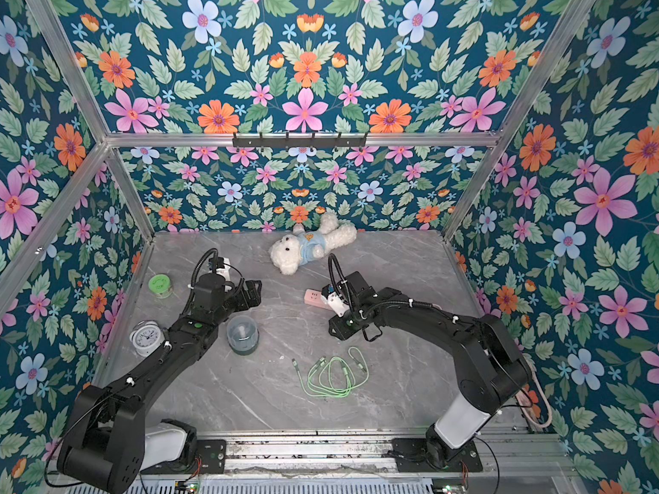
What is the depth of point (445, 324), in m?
0.53
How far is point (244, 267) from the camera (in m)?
1.13
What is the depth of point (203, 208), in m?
1.17
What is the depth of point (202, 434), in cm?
80.8
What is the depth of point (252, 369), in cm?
89.4
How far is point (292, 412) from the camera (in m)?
0.82
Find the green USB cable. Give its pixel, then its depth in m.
(333, 377), 0.877 m
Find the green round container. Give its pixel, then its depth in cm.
(159, 284), 102.0 cm
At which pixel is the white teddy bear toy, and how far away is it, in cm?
(288, 252), 106.2 cm
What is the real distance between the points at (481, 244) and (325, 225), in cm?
53.9
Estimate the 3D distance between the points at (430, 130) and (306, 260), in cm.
55.3
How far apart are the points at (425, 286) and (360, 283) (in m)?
0.44
